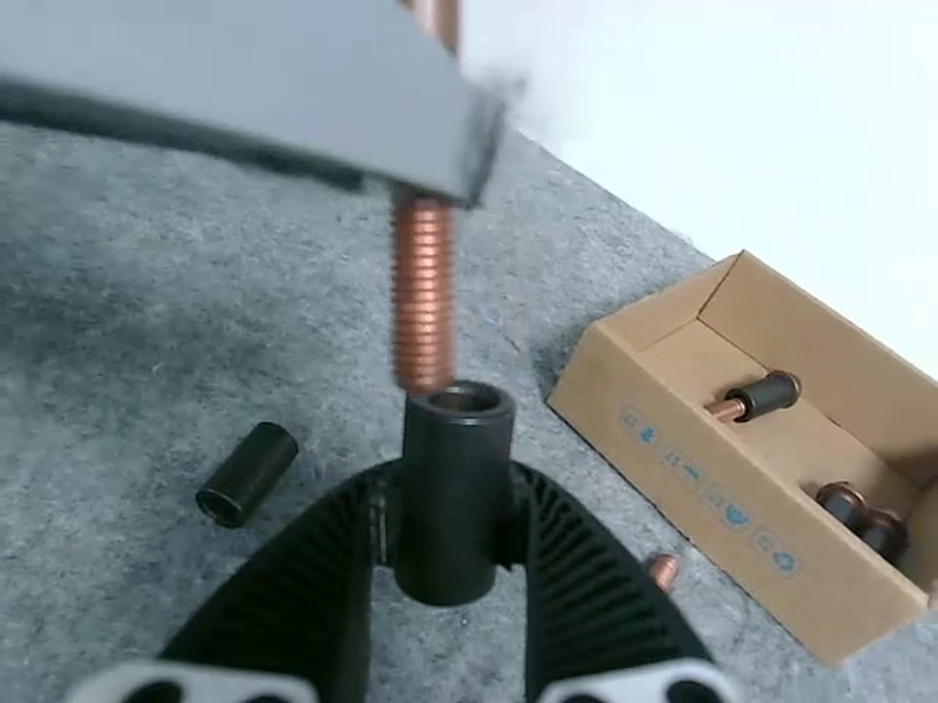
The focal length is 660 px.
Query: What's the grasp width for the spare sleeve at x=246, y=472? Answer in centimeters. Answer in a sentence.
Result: The breadth of the spare sleeve at x=246, y=472 is about 1.8 centimeters.
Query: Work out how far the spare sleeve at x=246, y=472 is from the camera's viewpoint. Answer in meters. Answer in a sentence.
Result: From the viewpoint of this photo, the spare sleeve at x=246, y=472 is 0.217 meters away.
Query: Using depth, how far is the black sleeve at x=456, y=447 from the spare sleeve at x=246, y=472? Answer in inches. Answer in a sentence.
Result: The 3D distance between the black sleeve at x=456, y=447 and the spare sleeve at x=246, y=472 comes to 5.3 inches.
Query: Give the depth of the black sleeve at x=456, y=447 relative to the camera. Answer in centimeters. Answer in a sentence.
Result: In camera coordinates, the black sleeve at x=456, y=447 has a depth of 10.8 centimeters.
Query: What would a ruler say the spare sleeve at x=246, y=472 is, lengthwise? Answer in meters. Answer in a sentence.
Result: At full length, the spare sleeve at x=246, y=472 measures close to 0.038 meters.
